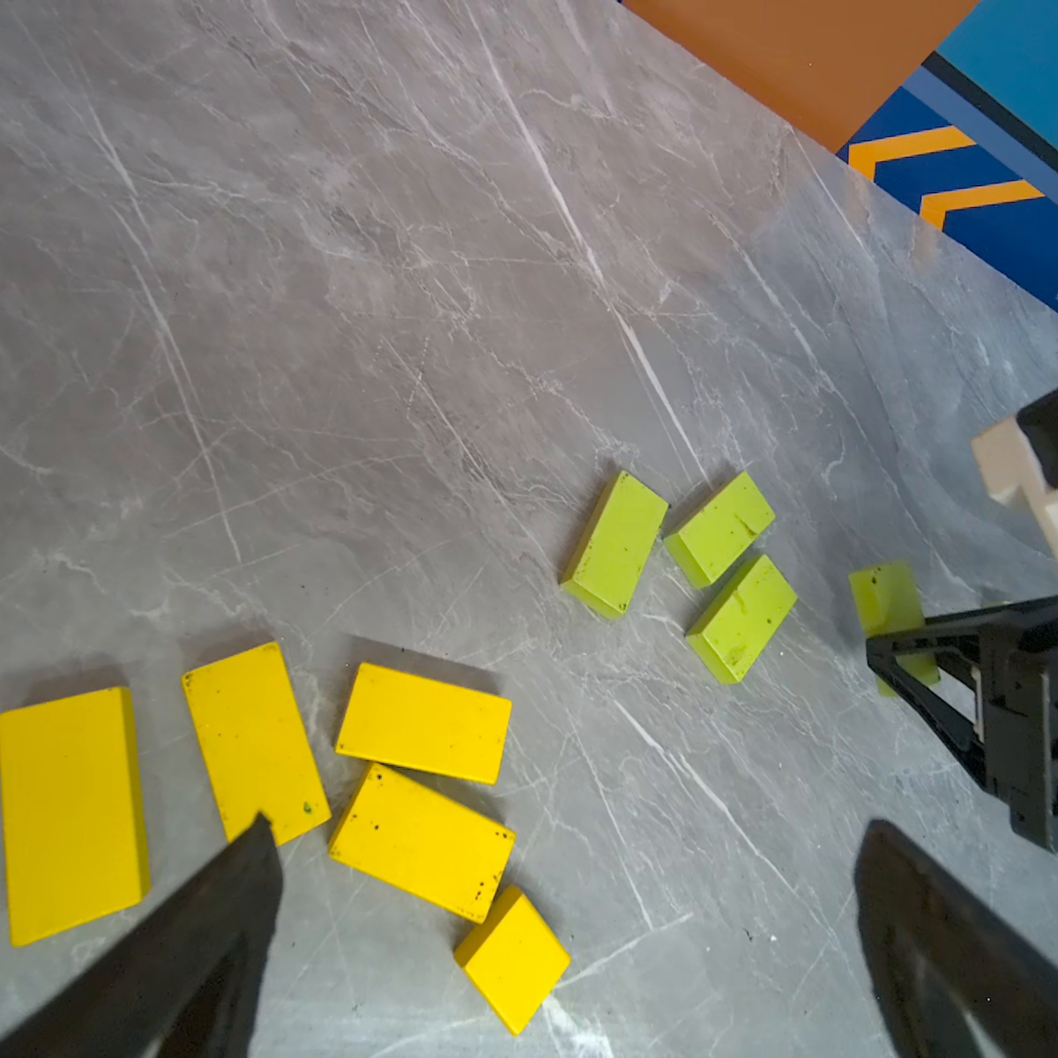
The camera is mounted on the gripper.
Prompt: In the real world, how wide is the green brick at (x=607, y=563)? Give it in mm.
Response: 32 mm.

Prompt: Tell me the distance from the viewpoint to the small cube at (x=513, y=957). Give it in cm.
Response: 21.0 cm.

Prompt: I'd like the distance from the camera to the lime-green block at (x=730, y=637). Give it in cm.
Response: 28.6 cm.

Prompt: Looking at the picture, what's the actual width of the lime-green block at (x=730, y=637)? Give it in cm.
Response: 3.4 cm.

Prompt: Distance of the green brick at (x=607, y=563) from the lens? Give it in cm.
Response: 26.8 cm.

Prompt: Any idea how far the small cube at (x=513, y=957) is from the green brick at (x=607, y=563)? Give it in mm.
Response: 144 mm.

